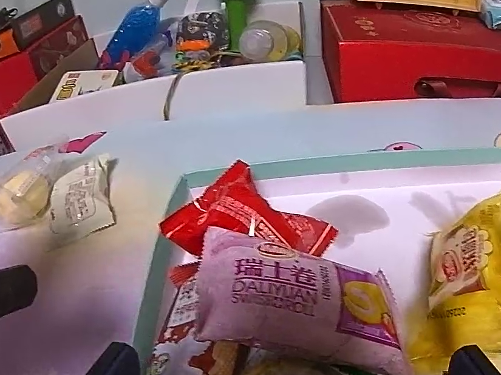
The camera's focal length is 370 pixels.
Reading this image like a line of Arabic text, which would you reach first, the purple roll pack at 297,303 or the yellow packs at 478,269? The yellow packs.
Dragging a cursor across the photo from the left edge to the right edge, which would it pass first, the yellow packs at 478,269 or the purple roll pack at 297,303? The purple roll pack.
